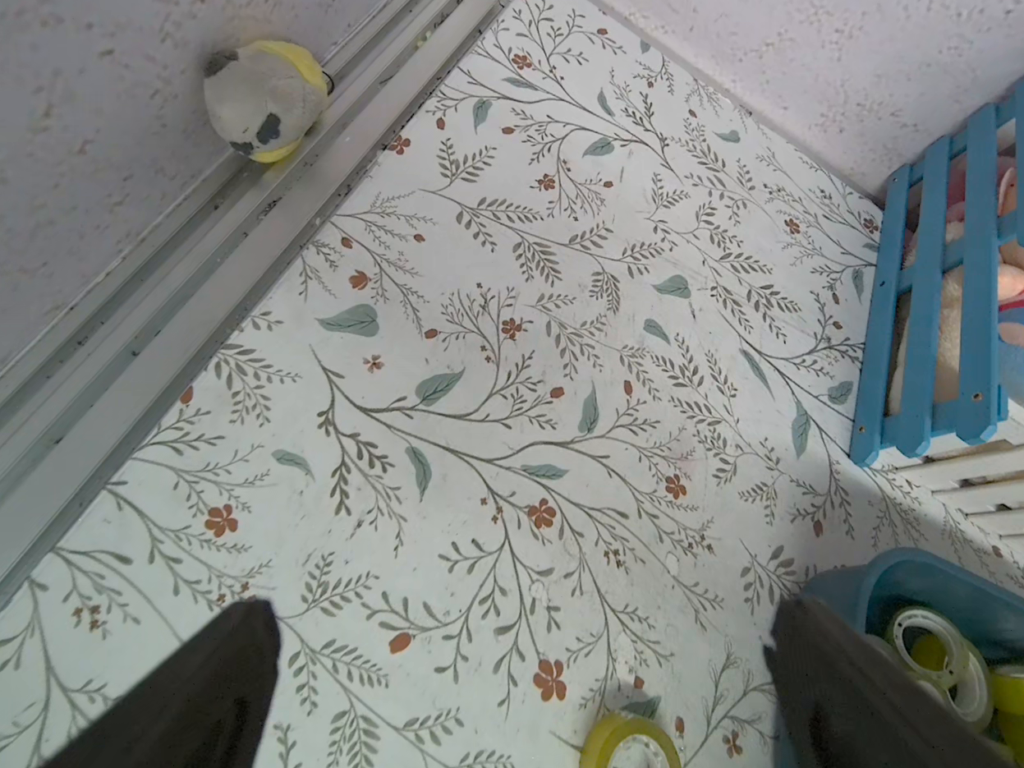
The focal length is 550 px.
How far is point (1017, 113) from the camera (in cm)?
41.3
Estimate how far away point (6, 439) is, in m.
0.269
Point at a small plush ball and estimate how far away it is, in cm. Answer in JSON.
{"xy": [263, 98], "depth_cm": 32.2}
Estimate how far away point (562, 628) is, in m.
0.290
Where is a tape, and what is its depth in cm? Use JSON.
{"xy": [630, 765], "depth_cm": 27.6}
